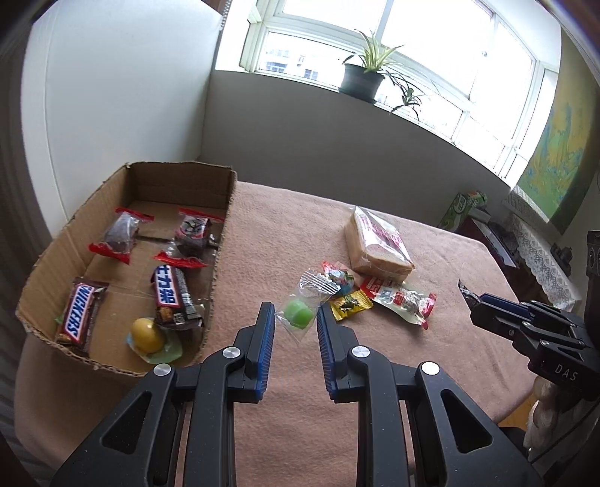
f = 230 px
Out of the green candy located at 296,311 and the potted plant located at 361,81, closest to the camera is the green candy.
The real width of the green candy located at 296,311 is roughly 1.5 centimeters.
